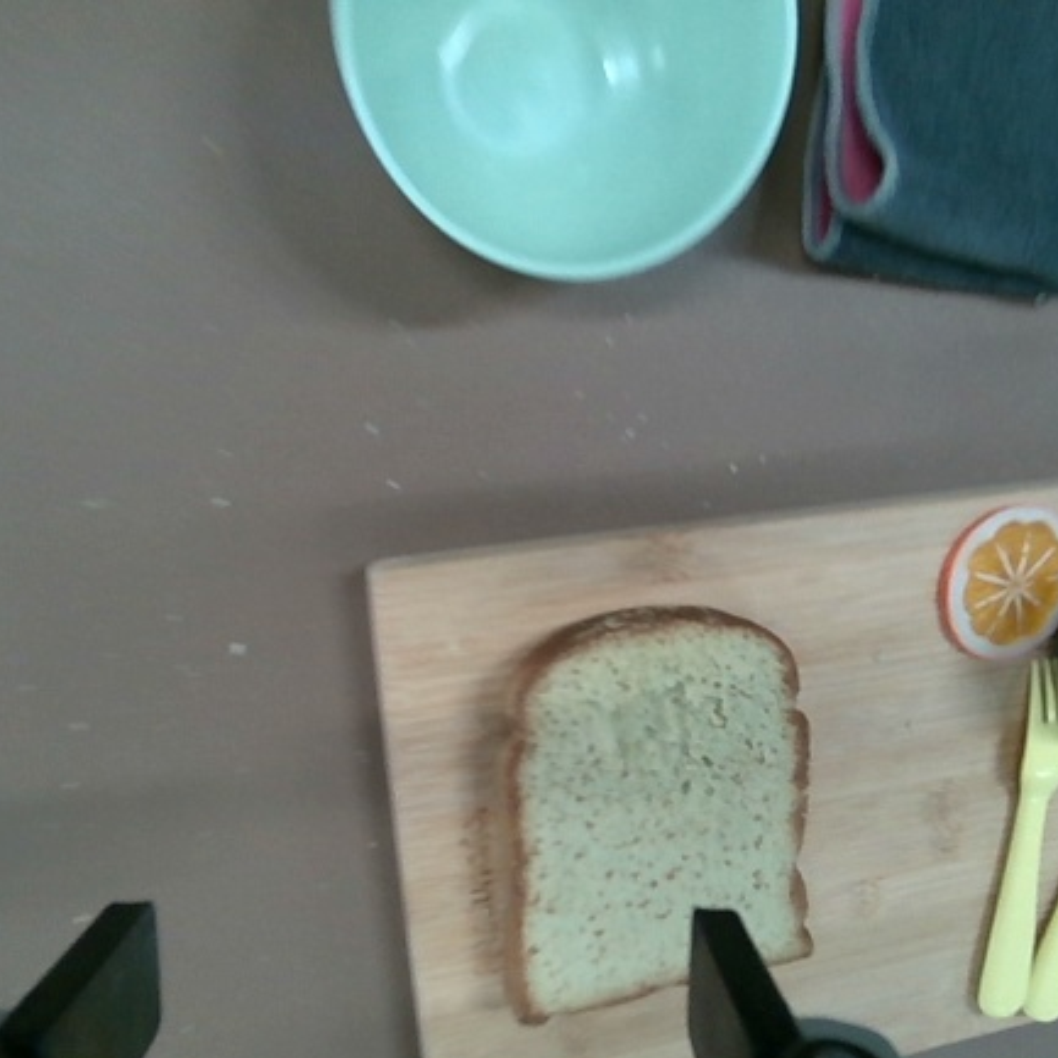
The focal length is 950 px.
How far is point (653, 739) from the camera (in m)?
0.324
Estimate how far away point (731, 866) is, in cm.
34.3
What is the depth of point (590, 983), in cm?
33.8
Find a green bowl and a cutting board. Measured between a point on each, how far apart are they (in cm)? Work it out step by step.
Green bowl: at (572, 135), depth ≈ 28.0 cm
Cutting board: at (915, 722), depth ≈ 35.8 cm
Offset in the image plane ≈ 23.0 cm
Depth offset = 35.8 - 28.0 = 7.8 cm
Distance = √(offset in the image plane² + depth offset²) = √(23.0² + 7.8²) = 24.3 cm
